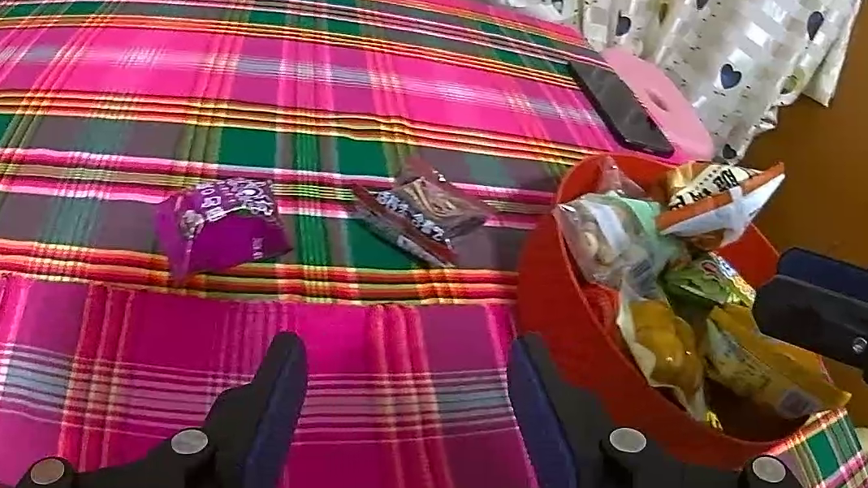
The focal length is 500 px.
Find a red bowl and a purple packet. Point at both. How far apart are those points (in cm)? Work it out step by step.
Red bowl: pixel (589, 352), depth ~ 20.9 cm
Purple packet: pixel (223, 224), depth ~ 22.2 cm
Gap across the image ~ 17.7 cm
Depth gap = 22.2 - 20.9 = 1.3 cm
Distance = sqrt(gap across the image**2 + depth gap**2) = sqrt(17.7**2 + 1.3**2) = 17.7 cm
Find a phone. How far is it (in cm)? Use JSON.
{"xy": [629, 121], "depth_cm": 47.9}
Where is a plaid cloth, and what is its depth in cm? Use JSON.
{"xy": [6, 323], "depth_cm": 17.8}
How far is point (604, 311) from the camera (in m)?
0.222
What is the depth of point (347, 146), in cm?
33.6
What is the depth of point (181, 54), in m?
0.368
